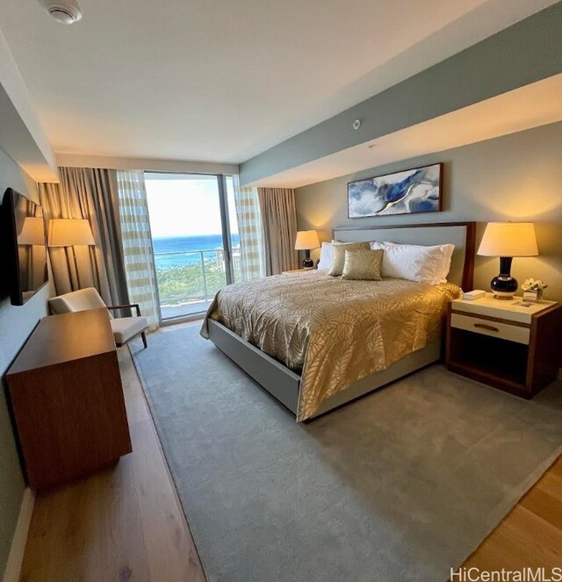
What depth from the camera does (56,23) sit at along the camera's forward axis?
5.04 feet

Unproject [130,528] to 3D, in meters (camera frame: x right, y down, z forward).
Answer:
(-0.73, 1.15, 1.47)

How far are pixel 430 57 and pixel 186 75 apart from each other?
1.66 m

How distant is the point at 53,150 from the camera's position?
347cm

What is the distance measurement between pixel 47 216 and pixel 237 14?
3.42m

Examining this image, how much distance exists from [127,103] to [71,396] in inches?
88.6

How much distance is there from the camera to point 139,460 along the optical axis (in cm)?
193

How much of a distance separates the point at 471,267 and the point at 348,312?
65.2 inches

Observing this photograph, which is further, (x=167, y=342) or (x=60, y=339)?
(x=167, y=342)

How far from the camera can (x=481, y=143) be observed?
2.86 m

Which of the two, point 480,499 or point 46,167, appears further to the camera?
point 46,167

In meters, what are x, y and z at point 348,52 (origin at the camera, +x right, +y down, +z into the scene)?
(0.43, -1.52, 1.93)

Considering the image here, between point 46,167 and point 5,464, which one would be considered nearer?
point 5,464

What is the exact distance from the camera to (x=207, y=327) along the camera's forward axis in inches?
145

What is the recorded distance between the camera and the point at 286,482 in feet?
5.55

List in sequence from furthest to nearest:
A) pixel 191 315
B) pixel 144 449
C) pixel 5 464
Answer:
pixel 191 315 > pixel 144 449 > pixel 5 464

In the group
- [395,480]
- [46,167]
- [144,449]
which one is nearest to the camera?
[395,480]

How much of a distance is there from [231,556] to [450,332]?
7.87 feet

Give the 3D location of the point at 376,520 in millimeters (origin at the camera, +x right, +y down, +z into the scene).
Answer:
(453, 1090, 1446)

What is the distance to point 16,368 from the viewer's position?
160 centimetres

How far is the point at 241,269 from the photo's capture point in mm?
5227

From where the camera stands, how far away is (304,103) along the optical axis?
8.78 feet

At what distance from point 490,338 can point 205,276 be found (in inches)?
169
